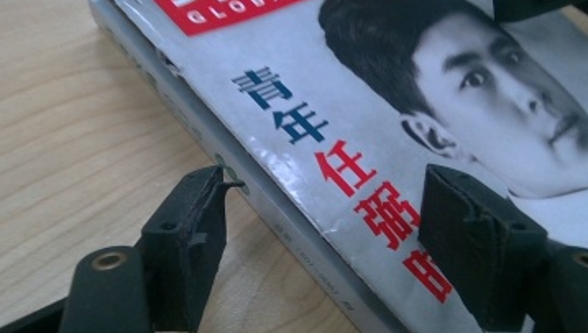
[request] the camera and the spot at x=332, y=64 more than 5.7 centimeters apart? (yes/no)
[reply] yes
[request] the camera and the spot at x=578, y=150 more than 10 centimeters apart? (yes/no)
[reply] yes
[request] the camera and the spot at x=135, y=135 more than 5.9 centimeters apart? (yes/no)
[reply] yes
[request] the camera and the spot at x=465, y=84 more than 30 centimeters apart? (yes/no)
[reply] no
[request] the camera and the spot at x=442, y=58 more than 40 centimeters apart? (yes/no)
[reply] no
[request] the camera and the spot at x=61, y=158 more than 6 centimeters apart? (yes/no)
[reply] yes
